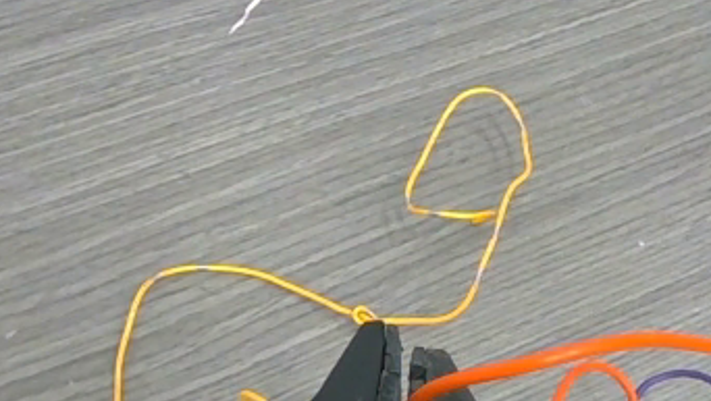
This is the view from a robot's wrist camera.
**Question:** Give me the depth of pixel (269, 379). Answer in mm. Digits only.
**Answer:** 247

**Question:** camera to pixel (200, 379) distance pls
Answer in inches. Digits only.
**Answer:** 9.7

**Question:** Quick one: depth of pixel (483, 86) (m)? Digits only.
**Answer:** 0.293

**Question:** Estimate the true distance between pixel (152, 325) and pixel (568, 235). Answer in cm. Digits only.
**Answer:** 12.5

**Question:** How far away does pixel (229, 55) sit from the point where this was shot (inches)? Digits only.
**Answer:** 11.5

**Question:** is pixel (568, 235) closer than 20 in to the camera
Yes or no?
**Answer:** yes

